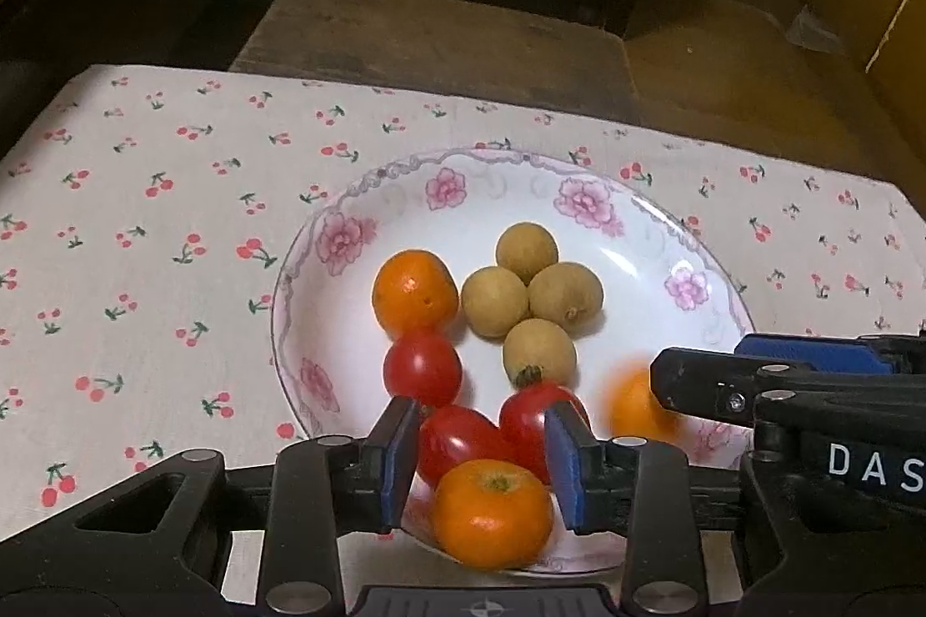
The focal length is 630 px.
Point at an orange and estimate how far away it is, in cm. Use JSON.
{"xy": [489, 509], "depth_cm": 14.8}
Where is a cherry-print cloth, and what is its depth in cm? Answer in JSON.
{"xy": [82, 333], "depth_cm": 21.0}
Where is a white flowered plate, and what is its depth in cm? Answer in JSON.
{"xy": [447, 205], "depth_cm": 27.5}
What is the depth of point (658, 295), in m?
0.269
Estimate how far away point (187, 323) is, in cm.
22.7
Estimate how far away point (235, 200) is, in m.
0.276
